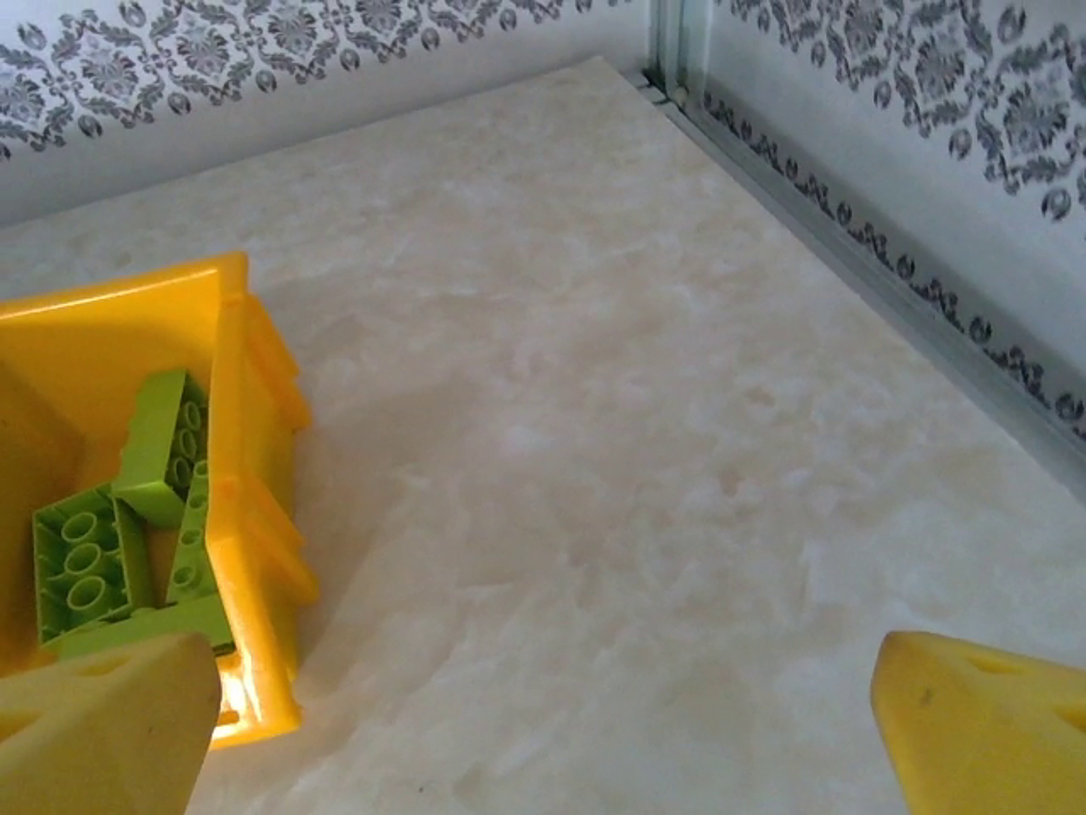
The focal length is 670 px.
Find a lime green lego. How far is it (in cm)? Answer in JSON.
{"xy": [167, 428], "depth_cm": 27.6}
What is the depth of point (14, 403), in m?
0.272
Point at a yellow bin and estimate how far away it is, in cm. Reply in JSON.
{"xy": [80, 348], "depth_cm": 27.9}
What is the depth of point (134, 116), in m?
0.449
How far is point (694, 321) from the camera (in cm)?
33.5
